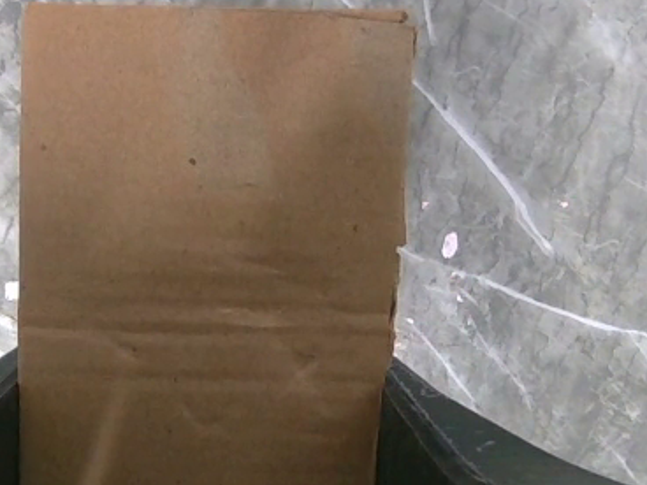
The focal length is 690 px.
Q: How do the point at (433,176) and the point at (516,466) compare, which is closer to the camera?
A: The point at (516,466).
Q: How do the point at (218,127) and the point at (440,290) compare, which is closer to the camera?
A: The point at (218,127).
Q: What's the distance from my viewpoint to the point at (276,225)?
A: Approx. 0.109 m.
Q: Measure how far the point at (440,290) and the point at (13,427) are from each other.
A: Approx. 0.153 m.
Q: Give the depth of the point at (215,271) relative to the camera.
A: Approx. 0.108 m.
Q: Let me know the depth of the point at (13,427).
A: Approx. 0.104 m.
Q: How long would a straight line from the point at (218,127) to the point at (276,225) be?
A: Approx. 0.018 m.
